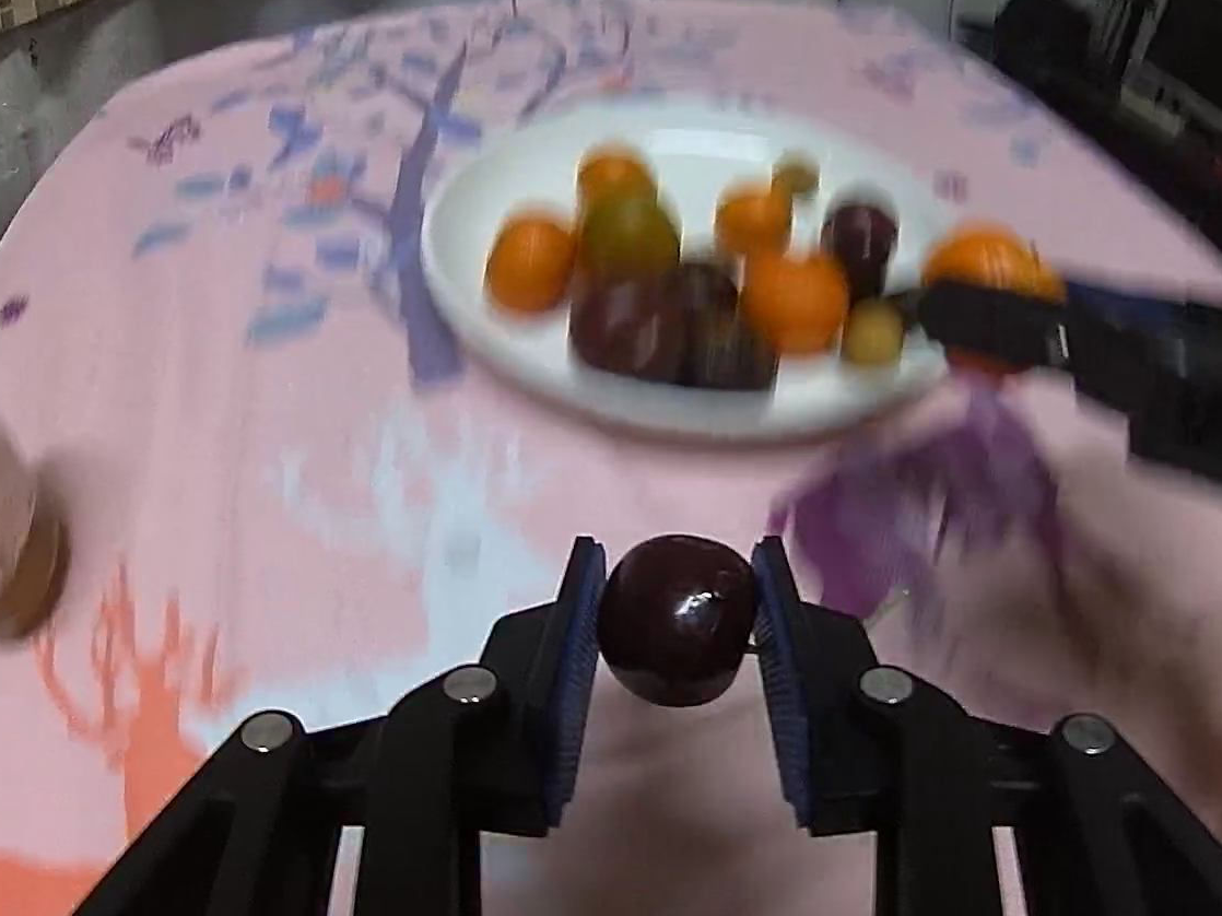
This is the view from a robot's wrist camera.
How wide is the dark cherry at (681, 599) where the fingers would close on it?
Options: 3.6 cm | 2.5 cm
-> 2.5 cm
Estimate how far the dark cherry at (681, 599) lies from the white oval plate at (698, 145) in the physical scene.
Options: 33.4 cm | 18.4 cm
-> 33.4 cm
